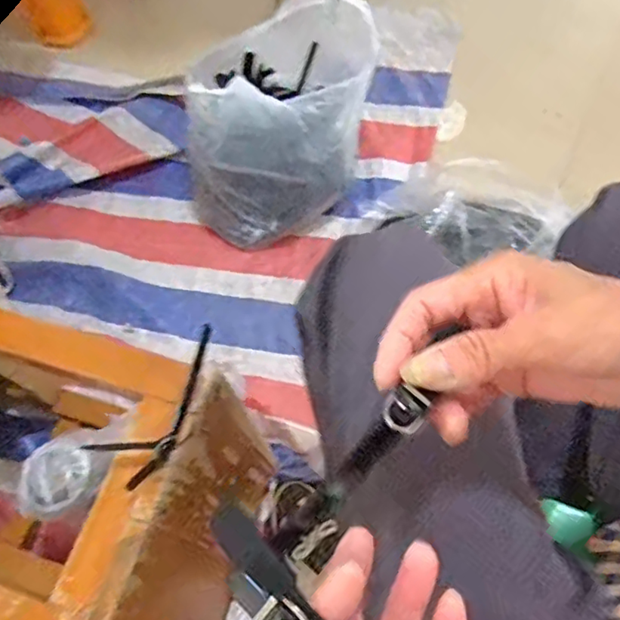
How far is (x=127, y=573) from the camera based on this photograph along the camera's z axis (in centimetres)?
38.7

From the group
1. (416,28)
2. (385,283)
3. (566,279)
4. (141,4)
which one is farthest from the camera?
(141,4)

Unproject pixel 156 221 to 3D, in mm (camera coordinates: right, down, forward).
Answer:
(-234, -135, 909)

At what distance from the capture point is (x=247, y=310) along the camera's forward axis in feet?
2.756

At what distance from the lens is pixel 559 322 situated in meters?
0.229

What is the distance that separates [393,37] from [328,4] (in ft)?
0.895

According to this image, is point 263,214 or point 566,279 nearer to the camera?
point 566,279

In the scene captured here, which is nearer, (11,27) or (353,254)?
(353,254)

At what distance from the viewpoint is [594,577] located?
348 millimetres

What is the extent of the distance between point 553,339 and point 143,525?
0.995 ft

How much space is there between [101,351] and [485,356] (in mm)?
664

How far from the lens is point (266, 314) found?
84.0 cm

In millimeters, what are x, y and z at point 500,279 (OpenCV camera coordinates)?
(83, -13, 254)

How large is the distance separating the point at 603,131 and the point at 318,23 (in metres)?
0.672

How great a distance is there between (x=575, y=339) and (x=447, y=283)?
0.059 meters

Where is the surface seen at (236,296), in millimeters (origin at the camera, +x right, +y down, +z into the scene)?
(-104, -19, 841)

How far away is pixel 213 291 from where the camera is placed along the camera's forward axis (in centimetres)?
85.7

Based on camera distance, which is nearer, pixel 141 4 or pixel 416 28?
pixel 416 28

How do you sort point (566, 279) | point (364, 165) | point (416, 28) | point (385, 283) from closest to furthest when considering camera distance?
point (566, 279) → point (385, 283) → point (364, 165) → point (416, 28)

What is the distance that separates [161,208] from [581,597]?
76.9 cm

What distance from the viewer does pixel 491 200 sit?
0.753 m

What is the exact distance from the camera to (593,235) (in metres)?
0.523

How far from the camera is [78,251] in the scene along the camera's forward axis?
0.881m
